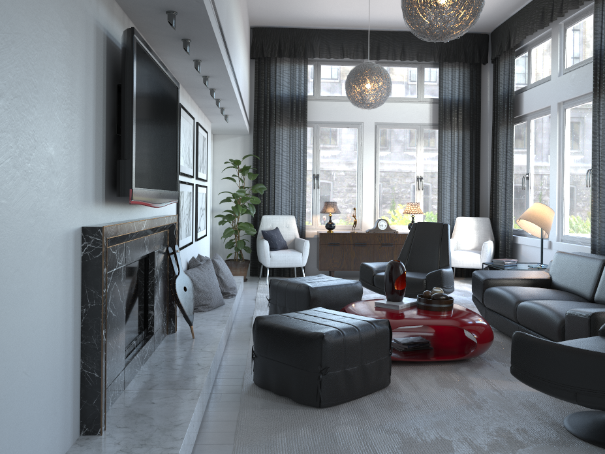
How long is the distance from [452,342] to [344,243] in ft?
10.9

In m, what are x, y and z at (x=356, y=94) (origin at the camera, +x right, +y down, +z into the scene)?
(0.57, -1.41, 6.10)

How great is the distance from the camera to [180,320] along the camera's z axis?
13.7 feet

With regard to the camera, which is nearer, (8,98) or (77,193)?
(8,98)

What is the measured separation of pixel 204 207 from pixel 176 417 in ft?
12.1

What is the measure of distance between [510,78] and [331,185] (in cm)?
262

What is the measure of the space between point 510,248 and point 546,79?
2.04m

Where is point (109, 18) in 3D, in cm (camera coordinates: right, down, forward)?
(-82, -88, 242)

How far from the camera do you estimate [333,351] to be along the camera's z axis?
9.44ft

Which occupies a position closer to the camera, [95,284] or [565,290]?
[95,284]

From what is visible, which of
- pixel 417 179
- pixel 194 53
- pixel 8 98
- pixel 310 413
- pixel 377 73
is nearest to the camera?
pixel 8 98

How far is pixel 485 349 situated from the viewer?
12.0 ft

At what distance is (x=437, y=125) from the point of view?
785 cm

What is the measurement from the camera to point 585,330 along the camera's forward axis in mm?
3178

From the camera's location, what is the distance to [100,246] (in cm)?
213

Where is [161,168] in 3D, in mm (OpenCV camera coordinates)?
(-734, -303, 3008)

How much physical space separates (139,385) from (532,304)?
2.55 metres

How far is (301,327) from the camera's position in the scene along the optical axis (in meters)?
3.01

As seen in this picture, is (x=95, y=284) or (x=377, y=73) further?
(x=377, y=73)

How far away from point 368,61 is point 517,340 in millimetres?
4286

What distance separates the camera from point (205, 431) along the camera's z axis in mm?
2595

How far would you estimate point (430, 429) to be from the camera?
2630 millimetres

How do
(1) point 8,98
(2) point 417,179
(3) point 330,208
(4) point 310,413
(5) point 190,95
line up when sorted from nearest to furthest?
(1) point 8,98 < (4) point 310,413 < (5) point 190,95 < (3) point 330,208 < (2) point 417,179
